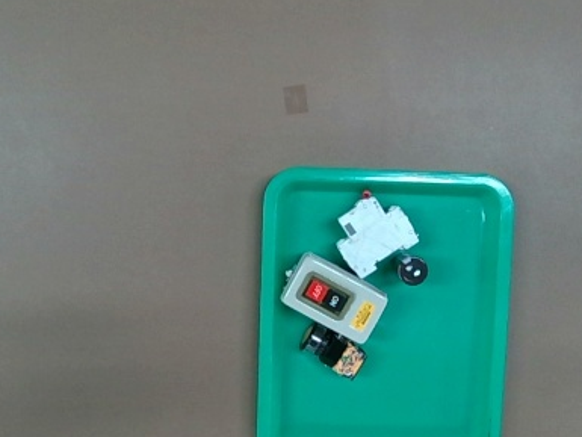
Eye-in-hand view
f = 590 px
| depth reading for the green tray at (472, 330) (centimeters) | 64 |
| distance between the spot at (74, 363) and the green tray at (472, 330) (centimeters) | 44 |
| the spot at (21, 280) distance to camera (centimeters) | 64 |
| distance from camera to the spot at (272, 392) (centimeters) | 62 |
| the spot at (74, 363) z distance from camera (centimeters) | 64 |
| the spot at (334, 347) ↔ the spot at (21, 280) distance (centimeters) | 35 |
